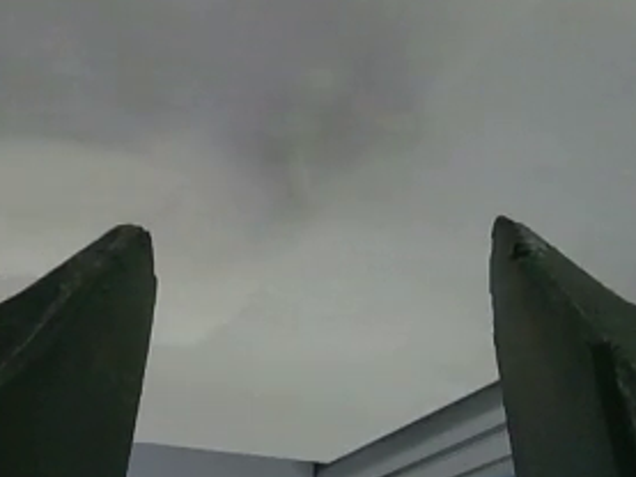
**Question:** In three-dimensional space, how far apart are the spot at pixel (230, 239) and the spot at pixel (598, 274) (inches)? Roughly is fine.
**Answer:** 4 inches

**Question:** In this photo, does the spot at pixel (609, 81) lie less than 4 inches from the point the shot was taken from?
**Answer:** no

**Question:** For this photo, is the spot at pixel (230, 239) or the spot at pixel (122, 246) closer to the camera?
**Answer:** the spot at pixel (122, 246)

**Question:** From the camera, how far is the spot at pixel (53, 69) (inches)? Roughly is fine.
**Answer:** 6 inches

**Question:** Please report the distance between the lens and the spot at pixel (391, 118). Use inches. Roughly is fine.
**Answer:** 6 inches

